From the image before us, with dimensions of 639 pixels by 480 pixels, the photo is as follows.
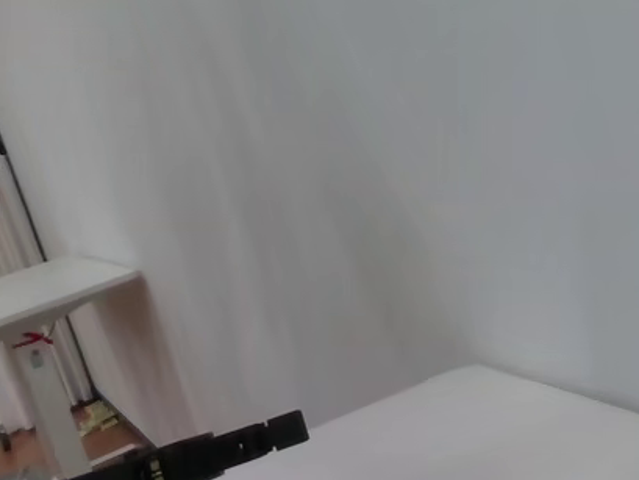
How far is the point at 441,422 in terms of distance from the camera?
82.5 cm

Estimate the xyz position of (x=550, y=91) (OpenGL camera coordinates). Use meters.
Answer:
(0.171, 0.110, -0.700)

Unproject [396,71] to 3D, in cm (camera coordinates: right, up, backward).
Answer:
(7.1, 15.7, -88.0)

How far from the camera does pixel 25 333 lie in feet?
7.04

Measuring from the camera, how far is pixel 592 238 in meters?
0.71

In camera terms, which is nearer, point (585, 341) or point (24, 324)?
point (585, 341)

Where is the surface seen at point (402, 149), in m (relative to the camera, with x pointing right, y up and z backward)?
(0.080, 0.088, -0.913)

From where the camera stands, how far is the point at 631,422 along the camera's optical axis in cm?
72.9

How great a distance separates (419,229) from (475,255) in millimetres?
91

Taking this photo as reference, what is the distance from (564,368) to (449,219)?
0.573ft

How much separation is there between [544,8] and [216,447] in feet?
1.30

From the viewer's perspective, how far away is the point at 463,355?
0.94 metres

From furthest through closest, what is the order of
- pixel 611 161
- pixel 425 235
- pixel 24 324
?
pixel 24 324 > pixel 425 235 > pixel 611 161

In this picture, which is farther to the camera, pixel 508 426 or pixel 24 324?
pixel 24 324

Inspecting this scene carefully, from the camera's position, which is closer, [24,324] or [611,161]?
[611,161]

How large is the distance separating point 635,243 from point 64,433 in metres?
1.79

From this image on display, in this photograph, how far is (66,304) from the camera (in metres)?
2.11

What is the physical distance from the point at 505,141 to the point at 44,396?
1.67 metres

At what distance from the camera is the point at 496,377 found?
89.4 centimetres

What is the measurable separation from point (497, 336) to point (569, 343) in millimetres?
101

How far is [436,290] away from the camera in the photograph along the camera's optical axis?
3.098 feet

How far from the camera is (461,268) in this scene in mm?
888

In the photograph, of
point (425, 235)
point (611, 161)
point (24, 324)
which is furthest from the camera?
point (24, 324)
